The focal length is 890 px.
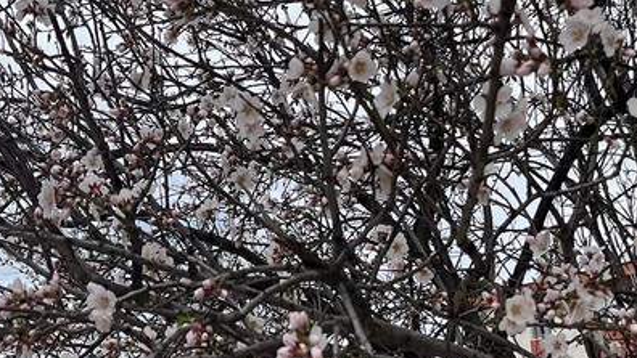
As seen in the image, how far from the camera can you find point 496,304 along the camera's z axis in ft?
9.22

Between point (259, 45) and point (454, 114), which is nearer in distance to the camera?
point (454, 114)

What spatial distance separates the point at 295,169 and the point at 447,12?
3.11 ft

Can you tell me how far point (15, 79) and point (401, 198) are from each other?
2239mm

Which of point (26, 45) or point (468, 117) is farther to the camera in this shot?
point (26, 45)

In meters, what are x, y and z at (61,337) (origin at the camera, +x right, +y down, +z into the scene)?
(-0.97, 0.60, 3.28)

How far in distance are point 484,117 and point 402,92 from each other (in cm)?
42

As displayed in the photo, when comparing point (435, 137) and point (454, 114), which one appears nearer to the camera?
point (454, 114)

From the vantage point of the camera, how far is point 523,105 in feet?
8.10

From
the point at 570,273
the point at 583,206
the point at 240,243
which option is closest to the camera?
the point at 570,273

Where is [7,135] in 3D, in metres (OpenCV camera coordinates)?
(-1.24, -0.17, 3.46)

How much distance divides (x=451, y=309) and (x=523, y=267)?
1.65 m

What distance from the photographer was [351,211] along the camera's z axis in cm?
477

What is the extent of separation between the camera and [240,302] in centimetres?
298

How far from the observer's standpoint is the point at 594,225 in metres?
5.04

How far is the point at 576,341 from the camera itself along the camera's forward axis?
3.66m

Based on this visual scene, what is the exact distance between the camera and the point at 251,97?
11.0ft

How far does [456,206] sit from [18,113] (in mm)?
2329

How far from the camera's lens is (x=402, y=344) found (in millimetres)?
2727

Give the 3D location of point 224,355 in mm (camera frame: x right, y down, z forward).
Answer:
(-238, 446, 2214)

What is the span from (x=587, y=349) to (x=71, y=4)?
314 cm

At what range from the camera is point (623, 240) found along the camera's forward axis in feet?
16.5

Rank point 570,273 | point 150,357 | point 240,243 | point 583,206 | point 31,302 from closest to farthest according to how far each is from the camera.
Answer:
point 150,357, point 31,302, point 570,273, point 583,206, point 240,243
